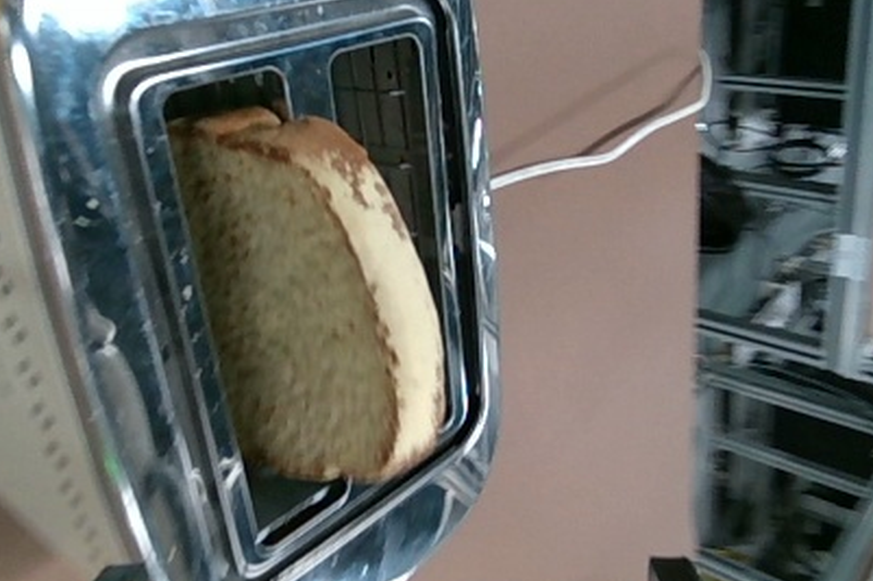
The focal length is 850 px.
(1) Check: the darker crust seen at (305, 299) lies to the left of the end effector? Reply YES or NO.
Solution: YES
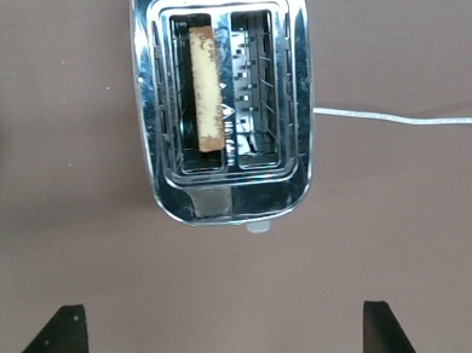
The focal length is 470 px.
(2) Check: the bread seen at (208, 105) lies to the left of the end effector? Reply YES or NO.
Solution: YES
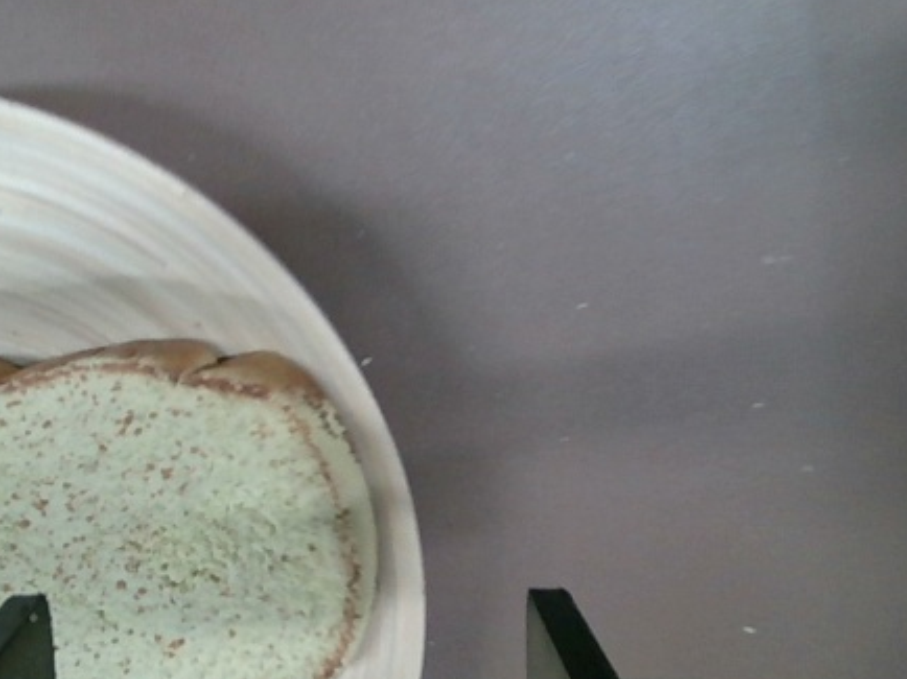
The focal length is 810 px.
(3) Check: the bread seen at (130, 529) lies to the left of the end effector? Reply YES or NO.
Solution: YES
